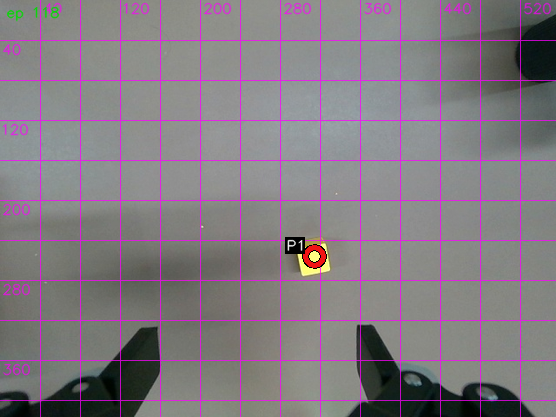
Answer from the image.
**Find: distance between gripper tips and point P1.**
0.407 meters.

